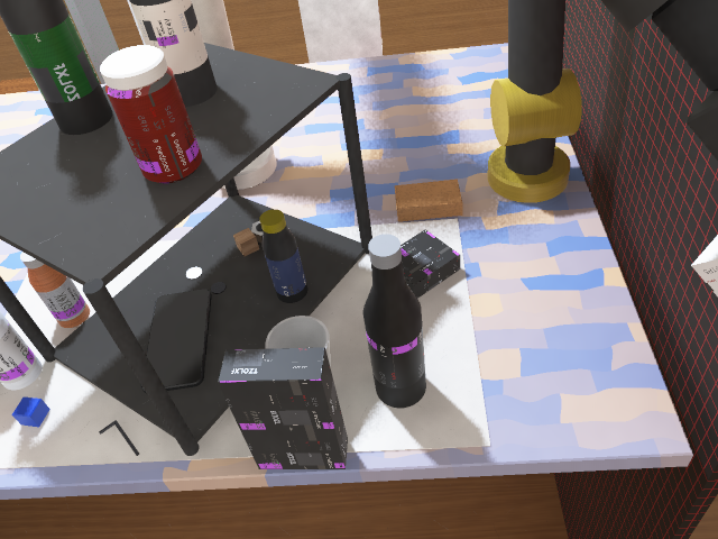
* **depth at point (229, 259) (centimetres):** 92.5
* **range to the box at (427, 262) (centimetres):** 84.7
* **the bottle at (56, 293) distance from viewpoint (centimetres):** 83.3
